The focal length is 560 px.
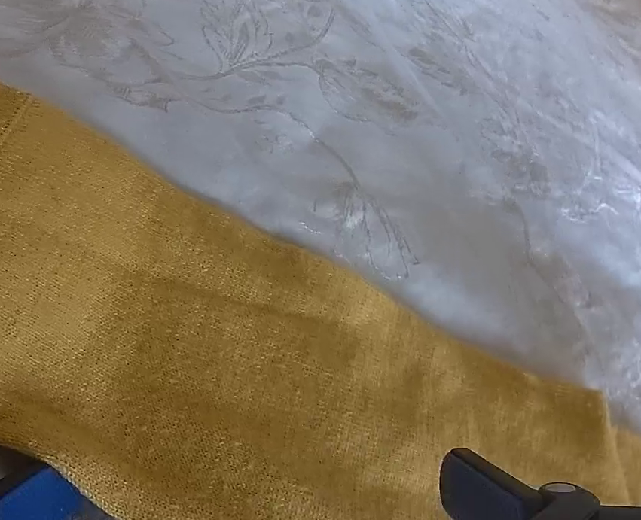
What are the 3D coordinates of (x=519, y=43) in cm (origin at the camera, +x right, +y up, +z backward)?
(18.3, 20.0, -45.8)

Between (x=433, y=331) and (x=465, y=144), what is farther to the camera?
(x=465, y=144)

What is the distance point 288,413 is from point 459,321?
0.091 m

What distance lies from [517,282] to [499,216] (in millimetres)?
39

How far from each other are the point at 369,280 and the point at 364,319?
0.017 meters

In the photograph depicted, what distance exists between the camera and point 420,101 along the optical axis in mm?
288

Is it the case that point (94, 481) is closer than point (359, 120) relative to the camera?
Yes

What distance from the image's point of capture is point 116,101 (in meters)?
0.161

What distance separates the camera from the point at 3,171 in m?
0.124

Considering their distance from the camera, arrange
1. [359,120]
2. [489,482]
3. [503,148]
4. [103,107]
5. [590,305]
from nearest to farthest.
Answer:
[489,482] < [103,107] < [359,120] < [590,305] < [503,148]

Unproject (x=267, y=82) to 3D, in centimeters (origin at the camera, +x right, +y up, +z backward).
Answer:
(-2.0, 7.1, -21.4)

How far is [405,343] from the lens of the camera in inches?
7.27

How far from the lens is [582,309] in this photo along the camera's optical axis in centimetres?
27.5

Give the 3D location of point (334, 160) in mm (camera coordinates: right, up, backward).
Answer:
(6, 39, -215)

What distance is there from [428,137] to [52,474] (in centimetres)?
23.0

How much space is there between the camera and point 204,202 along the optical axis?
0.165m

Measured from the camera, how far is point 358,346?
0.564 feet

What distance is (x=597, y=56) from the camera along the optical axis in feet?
2.060

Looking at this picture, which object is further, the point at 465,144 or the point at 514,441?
the point at 465,144

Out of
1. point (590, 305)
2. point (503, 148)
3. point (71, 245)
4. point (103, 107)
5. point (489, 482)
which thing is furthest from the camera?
point (503, 148)

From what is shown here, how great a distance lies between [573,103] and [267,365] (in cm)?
42.5

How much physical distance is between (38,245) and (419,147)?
0.187 m

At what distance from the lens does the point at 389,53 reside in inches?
11.66
